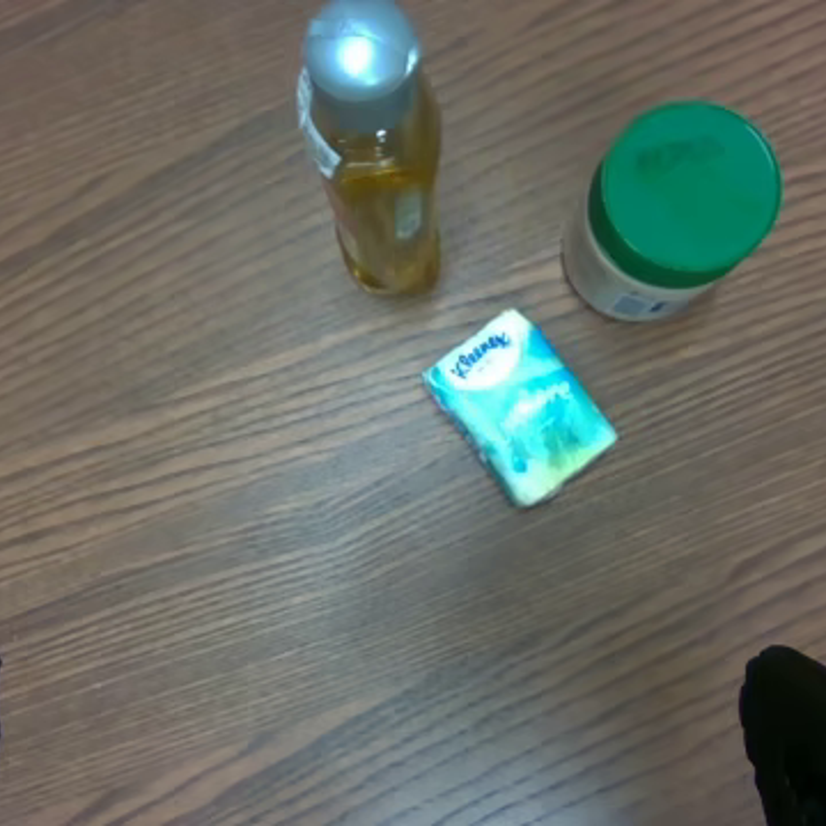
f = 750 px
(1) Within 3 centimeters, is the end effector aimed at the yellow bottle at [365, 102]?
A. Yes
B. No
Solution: B
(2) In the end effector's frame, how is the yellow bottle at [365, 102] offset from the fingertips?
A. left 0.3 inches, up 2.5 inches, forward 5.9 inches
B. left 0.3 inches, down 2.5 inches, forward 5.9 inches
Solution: A
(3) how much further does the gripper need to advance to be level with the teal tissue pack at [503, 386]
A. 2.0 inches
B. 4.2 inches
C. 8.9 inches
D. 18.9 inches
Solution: C
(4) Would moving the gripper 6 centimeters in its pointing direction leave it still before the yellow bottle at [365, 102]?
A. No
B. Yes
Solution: B
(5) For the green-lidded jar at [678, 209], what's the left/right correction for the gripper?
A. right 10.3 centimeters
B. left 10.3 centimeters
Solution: A
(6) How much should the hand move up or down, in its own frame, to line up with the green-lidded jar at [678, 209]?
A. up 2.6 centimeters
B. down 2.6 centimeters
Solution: A
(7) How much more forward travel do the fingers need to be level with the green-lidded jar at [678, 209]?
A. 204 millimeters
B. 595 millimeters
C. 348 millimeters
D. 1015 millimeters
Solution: A
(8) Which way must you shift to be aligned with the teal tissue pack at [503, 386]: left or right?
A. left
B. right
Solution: B
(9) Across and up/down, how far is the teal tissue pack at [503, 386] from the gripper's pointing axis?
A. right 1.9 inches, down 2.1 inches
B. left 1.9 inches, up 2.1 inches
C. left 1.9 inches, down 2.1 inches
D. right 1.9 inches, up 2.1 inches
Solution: A
